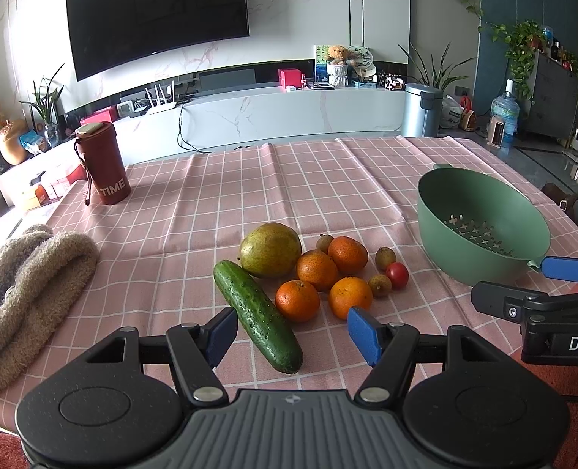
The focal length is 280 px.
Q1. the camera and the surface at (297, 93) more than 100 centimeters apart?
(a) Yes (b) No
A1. (a) Yes

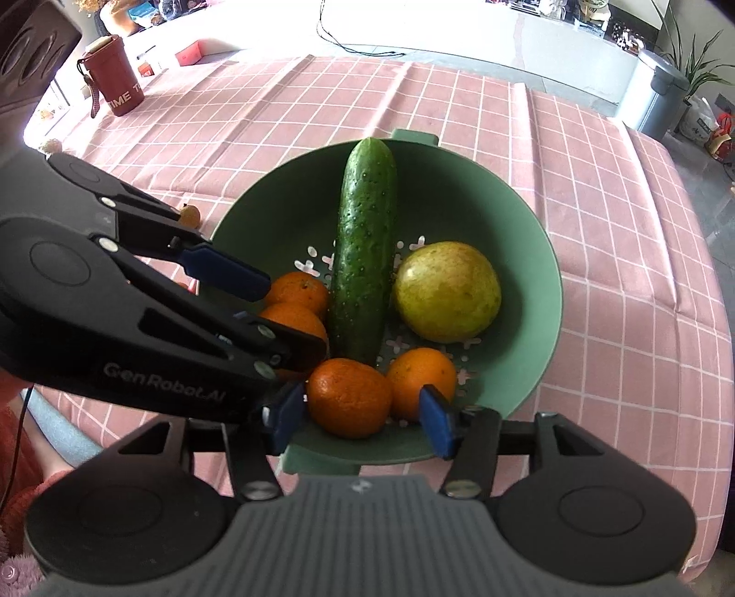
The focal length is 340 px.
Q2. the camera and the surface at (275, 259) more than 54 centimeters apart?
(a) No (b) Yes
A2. (a) No

